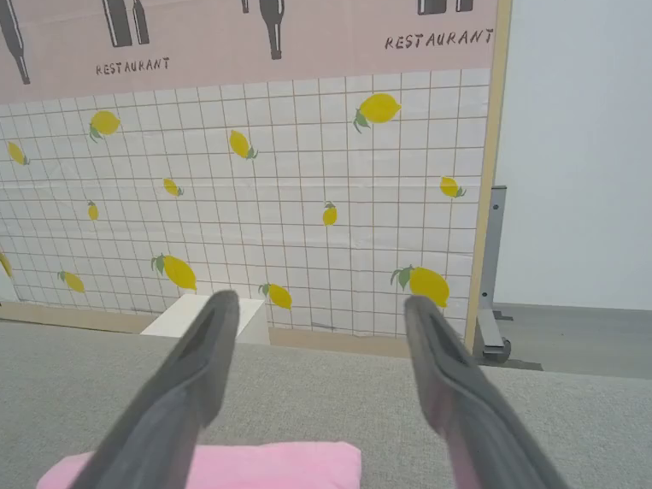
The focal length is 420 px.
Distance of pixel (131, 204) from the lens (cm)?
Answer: Approximately 97.4cm.
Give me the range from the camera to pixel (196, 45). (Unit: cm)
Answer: Close to 81.0cm.
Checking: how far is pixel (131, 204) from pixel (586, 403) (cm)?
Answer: Best guess: 94.4cm.
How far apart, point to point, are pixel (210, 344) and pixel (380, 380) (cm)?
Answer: Approximately 31.9cm.
